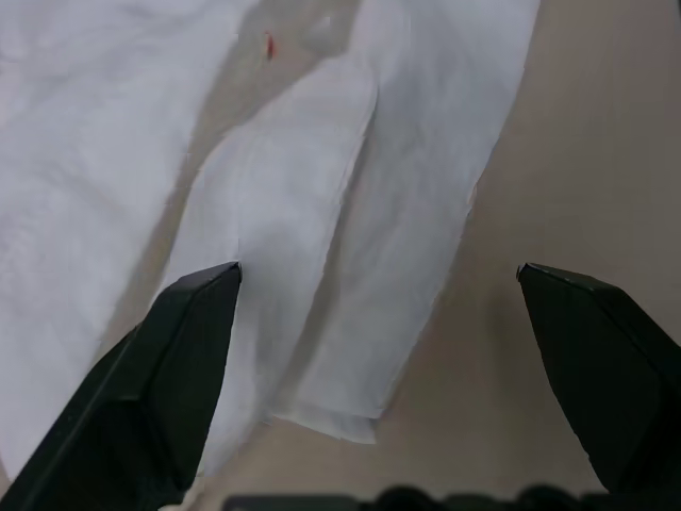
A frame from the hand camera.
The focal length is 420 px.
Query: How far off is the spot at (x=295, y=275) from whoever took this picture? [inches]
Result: 4.2 in.
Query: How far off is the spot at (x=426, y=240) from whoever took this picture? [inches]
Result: 4.7 in.
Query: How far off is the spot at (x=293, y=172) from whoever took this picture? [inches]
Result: 4.4 in.
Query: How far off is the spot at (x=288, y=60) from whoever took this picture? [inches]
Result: 5.8 in.
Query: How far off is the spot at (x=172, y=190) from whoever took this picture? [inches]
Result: 5.6 in.
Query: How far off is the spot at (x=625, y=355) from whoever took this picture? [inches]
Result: 2.6 in.
